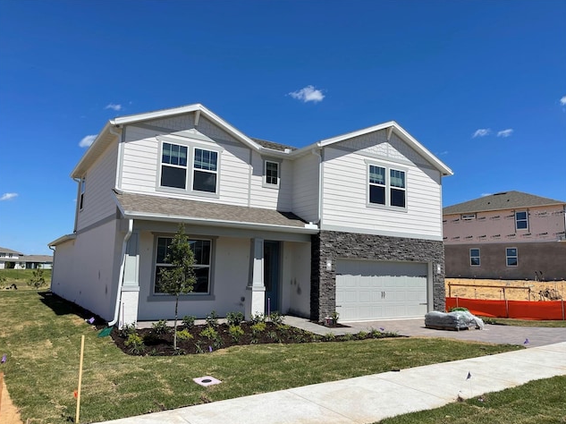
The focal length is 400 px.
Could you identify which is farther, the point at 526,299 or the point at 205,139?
the point at 526,299

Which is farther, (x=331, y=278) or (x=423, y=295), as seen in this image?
(x=423, y=295)

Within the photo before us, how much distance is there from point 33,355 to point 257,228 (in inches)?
257

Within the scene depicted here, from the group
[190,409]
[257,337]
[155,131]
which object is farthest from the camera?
[155,131]

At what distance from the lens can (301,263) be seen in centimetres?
1437

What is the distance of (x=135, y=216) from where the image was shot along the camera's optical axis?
10.3 m

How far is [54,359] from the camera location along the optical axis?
7.86 meters

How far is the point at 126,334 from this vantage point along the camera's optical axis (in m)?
9.50

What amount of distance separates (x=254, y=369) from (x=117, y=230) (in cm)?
666

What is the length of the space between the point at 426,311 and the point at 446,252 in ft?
62.5

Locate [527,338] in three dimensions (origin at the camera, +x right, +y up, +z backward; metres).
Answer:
(6.81, -3.52, -11.24)

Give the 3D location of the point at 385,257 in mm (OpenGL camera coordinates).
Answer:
(3828, -1682, -15048)

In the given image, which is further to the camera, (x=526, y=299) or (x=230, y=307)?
(x=526, y=299)

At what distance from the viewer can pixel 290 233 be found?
13421 mm

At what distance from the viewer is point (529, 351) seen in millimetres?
9239

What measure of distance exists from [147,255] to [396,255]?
8963mm

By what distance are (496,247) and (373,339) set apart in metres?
24.0

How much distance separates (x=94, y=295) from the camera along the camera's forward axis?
44.8ft

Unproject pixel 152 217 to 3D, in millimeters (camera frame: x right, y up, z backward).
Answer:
(-3449, -154, -10652)

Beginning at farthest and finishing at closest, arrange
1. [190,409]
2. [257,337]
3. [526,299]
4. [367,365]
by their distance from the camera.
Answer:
[526,299]
[257,337]
[367,365]
[190,409]

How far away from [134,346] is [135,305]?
2152mm

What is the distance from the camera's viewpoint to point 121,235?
11.5m

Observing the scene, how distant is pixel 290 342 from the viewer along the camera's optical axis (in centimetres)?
1002
